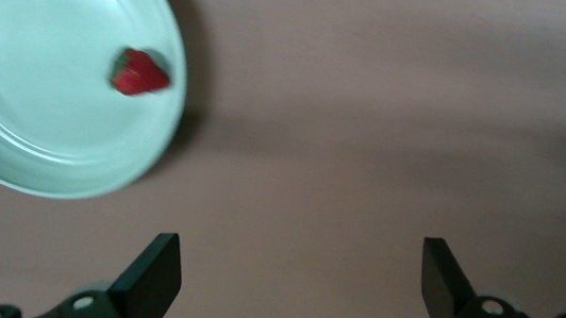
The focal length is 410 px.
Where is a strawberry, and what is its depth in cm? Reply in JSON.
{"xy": [136, 73], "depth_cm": 26.2}
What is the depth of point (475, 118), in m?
0.291
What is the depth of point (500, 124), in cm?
29.1
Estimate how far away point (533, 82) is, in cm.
28.2
